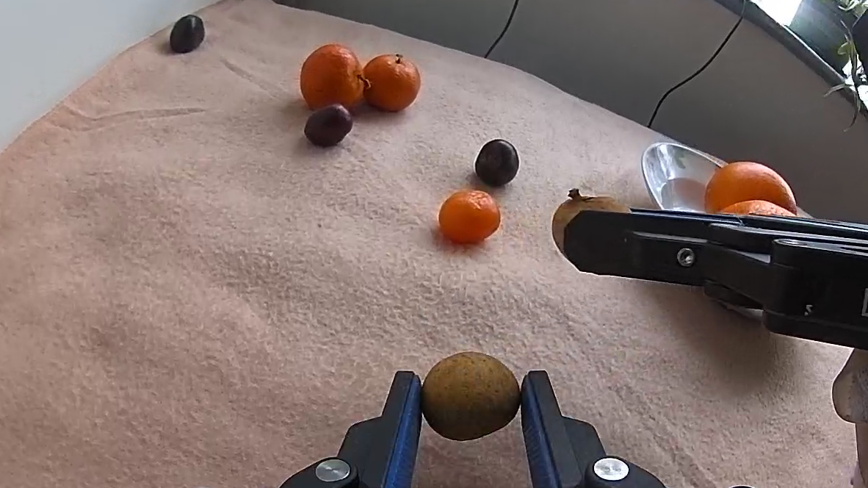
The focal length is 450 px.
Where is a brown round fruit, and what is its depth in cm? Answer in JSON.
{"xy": [470, 391], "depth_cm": 11.1}
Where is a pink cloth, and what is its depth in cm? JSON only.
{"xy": [168, 298], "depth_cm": 13.1}
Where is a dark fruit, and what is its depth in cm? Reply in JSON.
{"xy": [331, 123], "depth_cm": 21.0}
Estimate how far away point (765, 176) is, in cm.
26.4
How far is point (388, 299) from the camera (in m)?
0.167
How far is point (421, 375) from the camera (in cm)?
15.1
